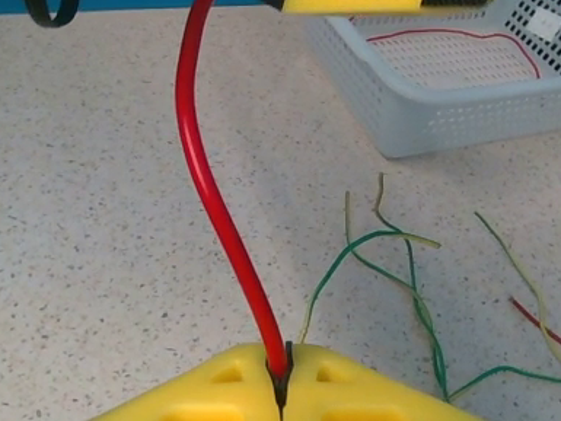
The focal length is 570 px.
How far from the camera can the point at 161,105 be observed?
0.515 metres

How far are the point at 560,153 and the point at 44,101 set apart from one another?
1.636 ft

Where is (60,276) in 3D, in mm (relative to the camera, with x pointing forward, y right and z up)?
(386, -148, -44)

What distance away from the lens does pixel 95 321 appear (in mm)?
370

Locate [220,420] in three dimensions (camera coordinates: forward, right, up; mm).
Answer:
(74, -8, -26)

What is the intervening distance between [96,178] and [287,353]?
390 mm

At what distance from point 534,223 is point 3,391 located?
16.72 inches

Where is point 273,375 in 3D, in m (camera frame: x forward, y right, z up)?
(0.082, -0.001, -0.023)

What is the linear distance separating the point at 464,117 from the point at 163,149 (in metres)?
0.255

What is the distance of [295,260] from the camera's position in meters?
0.429

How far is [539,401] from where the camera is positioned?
0.389m

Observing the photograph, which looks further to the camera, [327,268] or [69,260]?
[327,268]

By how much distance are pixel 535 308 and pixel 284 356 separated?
406 millimetres

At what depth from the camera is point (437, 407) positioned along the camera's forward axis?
0.237 feet

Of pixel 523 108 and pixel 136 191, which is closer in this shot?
pixel 136 191

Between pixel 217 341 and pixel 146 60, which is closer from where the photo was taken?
pixel 217 341

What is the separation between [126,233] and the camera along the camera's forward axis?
418 mm

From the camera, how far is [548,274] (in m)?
0.464

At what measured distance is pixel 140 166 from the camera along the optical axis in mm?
462

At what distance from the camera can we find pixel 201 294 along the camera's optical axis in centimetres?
39.6

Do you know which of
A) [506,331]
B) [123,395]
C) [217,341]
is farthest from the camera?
[506,331]

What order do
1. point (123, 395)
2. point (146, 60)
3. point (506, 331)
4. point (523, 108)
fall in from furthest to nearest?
point (146, 60)
point (523, 108)
point (506, 331)
point (123, 395)
